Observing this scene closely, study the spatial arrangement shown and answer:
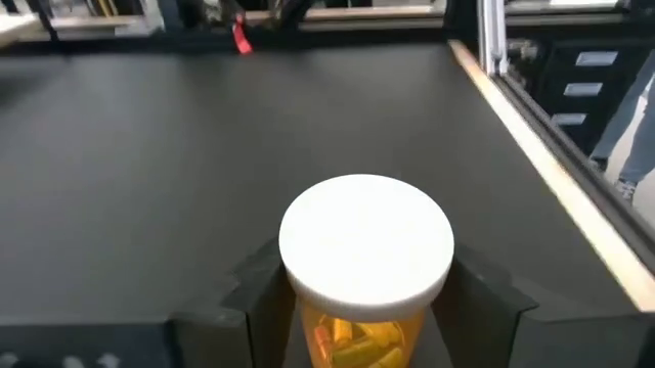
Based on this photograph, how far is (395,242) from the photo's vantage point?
0.270 feet

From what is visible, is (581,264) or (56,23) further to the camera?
(56,23)

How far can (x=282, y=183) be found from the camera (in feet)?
0.699

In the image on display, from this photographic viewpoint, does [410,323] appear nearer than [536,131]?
Yes

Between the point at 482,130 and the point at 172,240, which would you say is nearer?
the point at 172,240

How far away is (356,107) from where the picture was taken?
0.287 m

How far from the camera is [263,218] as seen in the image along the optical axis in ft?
0.621

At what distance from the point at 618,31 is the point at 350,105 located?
1.169 feet

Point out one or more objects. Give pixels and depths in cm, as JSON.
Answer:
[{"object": "white cap", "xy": [367, 242], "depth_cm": 8.3}]

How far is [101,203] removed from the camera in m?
0.203

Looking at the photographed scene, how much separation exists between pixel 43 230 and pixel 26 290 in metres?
0.043

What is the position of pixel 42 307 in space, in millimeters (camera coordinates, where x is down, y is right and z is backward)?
(55, -132, -150)

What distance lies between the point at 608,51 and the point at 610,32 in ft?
0.071

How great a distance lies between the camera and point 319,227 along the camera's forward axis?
0.087 metres

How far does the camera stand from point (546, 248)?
16.6 centimetres

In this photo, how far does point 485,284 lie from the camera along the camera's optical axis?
0.224 feet

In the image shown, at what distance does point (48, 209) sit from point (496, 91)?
0.353 m

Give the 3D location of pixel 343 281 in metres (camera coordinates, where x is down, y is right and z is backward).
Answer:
(0.021, 0.003, -0.074)
